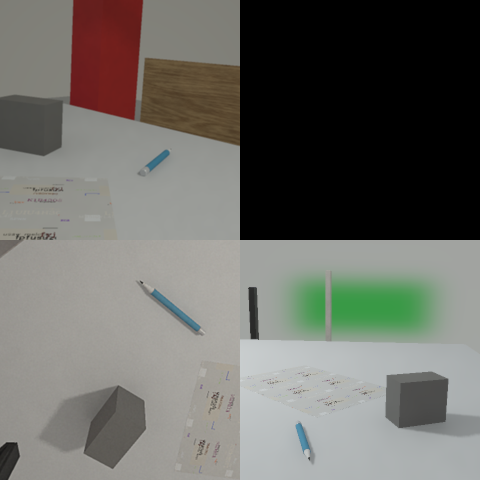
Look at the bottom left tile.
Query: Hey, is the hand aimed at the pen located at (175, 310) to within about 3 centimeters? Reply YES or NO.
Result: NO
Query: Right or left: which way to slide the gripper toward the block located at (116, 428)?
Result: Left, I think.
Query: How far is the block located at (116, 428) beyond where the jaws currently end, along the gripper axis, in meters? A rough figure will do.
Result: 0.23 meters from the fingertips.
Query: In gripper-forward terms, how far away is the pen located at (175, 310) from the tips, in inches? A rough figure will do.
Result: 11 inches in the pointing direction.
